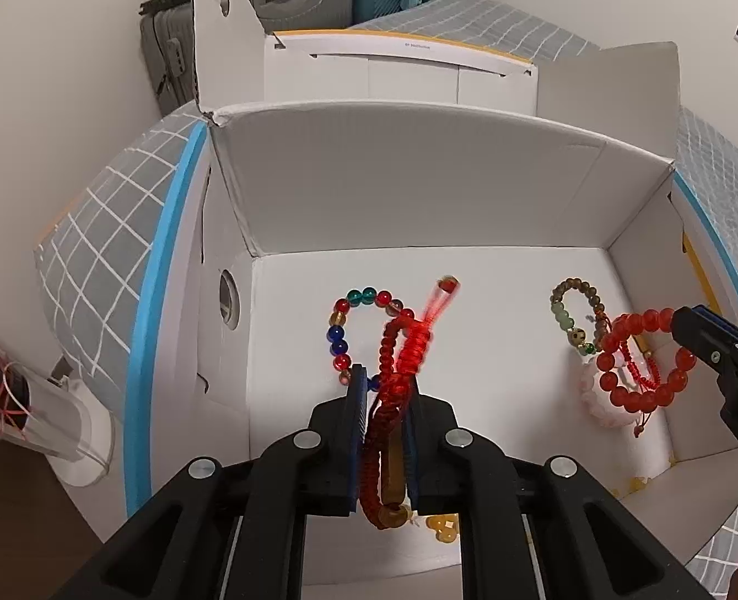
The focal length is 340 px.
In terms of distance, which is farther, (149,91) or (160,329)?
(149,91)

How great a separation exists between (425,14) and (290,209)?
0.873m

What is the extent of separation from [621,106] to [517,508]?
0.353 metres

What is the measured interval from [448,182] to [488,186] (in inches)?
1.10

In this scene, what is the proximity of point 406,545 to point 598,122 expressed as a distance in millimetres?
402

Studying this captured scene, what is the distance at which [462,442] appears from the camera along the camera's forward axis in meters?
0.072

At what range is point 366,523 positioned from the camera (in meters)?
0.162

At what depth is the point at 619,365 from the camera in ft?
0.667

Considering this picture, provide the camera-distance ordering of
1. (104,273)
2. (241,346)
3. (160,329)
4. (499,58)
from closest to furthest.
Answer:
(160,329) → (241,346) → (104,273) → (499,58)

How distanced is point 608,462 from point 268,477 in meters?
0.241

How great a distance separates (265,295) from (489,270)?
16.4cm

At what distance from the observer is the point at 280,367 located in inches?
7.93

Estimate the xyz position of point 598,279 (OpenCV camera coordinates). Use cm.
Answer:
(20.7, -1.8, 25.5)

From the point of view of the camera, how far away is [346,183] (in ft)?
0.615

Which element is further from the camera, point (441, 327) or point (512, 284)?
point (512, 284)

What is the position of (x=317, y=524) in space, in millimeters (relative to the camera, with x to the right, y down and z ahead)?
(-30, 126, 160)

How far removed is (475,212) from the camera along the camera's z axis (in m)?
0.221

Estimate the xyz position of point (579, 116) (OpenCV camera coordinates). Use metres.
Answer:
(0.232, -0.204, 0.282)

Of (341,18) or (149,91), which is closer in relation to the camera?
(149,91)

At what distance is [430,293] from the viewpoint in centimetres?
23.3

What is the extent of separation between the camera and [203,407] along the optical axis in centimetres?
12.4

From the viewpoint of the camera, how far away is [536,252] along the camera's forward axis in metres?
0.261

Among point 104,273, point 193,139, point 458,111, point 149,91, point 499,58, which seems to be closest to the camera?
point 193,139
